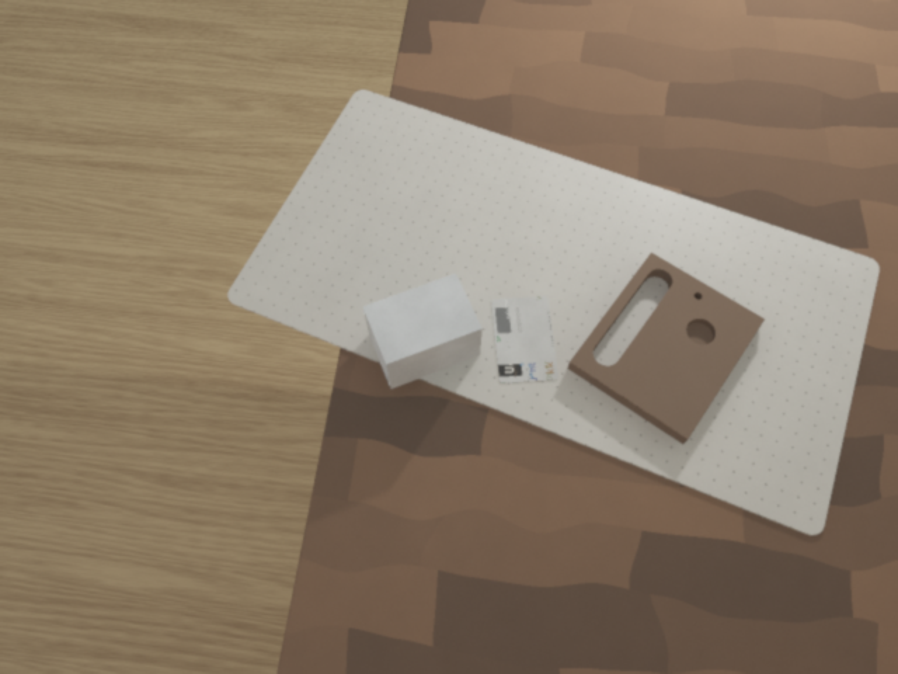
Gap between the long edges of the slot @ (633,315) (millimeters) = 24
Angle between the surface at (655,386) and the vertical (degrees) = 90
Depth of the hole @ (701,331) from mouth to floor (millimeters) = 8
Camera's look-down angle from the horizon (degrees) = 64
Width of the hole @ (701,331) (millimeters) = 26
